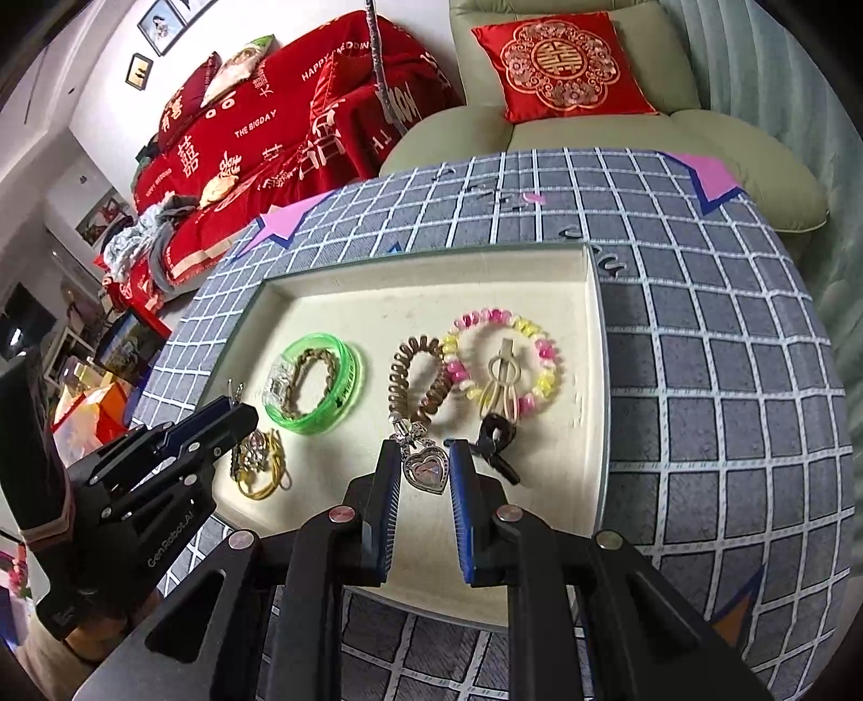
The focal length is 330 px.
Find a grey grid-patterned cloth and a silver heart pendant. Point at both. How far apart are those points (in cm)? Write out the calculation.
Grey grid-patterned cloth: pixel (690, 419), depth ≈ 13.8 cm
Silver heart pendant: pixel (426, 468), depth ≈ 12.9 cm
Gap in the image plane ≈ 14.7 cm
Depth gap = 13.8 − 12.9 = 0.9 cm
Straight-line distance = √(gap in the image plane² + depth gap²) = √(14.7² + 0.9²) = 14.7 cm
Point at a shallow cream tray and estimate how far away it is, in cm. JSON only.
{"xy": [372, 305], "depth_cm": 26.1}
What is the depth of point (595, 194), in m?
0.25
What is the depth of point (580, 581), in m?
0.06
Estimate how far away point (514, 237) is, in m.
0.25
